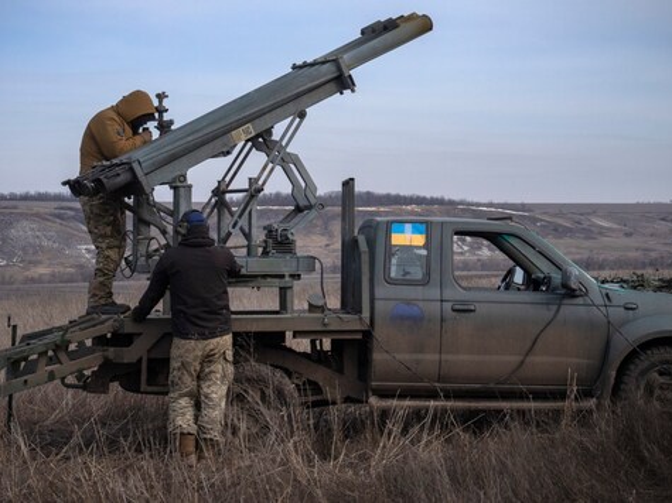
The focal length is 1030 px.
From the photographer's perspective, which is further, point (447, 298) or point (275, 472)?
point (447, 298)

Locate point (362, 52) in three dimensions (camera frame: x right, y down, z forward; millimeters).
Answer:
(240, -1772, 9209)

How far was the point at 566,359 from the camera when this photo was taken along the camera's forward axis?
8283 millimetres

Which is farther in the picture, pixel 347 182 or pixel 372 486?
pixel 347 182

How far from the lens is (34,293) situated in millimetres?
26543

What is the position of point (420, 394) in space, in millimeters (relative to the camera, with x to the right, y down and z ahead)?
(682, 1153, 8292)

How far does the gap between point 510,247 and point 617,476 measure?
2.61m

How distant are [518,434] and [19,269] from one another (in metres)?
37.9

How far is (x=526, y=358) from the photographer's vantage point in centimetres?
825

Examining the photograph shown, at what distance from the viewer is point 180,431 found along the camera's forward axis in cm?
758

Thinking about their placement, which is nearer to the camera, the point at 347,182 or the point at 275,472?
the point at 275,472

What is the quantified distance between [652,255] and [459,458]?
45.2 m

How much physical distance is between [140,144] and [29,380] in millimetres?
2226

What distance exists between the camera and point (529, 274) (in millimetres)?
8668

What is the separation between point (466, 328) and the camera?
26.9ft

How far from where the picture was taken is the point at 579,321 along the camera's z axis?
27.2ft

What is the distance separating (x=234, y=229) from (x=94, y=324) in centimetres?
142

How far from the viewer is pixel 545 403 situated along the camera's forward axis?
8.18m

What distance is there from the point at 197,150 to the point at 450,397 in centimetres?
289

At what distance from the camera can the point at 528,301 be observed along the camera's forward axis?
327 inches

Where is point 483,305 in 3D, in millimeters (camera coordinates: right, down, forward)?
(1175, 435, 8241)
